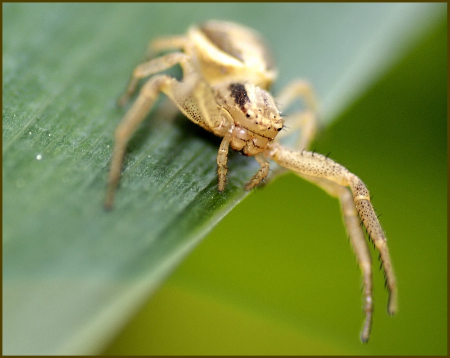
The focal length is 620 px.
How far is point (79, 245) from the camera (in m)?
0.018
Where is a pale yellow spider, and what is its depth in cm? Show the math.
Pixel: (249, 126)
Endpoints: (154, 41), (395, 279)
Span in the image = √((395 − 154)² + (279 − 41)²) = 339 px
True span ≈ 1.2 cm
Depth = focal length × true span ÷ span in the image = 620 × 1.2 ÷ 339 = 2.2 cm
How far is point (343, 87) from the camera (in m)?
0.024
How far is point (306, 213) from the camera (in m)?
0.023
